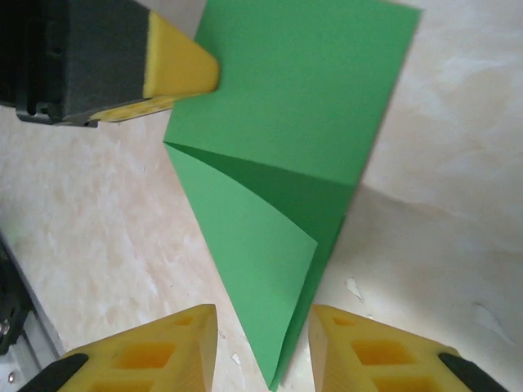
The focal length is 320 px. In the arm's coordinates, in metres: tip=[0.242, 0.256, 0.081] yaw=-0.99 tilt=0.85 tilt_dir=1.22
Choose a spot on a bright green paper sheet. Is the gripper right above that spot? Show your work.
Bright green paper sheet: pixel (270, 150)
Going straight down, the gripper lands at: (347, 297)
Offset right in the image ~ -0.028 m
Offset up in the image ~ 0.071 m
Image right, in the arm's axes = (cos(yaw), sin(yaw)) = (cos(-0.99), sin(-0.99)) = (0.549, -0.836)
Image up, in the arm's axes = (-sin(yaw), cos(yaw)) = (0.836, 0.549)
Move = offset right * image right + offset up * image up = -0.028 * (0.549, -0.836) + 0.071 * (0.836, 0.549) = (0.044, 0.062) m
New position = tip + move = (0.242, 0.256) + (0.044, 0.062) = (0.286, 0.318) m
Distance to move = sqrt(0.044**2 + 0.062**2) = 0.076 m
Lined up (within 0.02 m)? 0.076 >= 0.02, so no
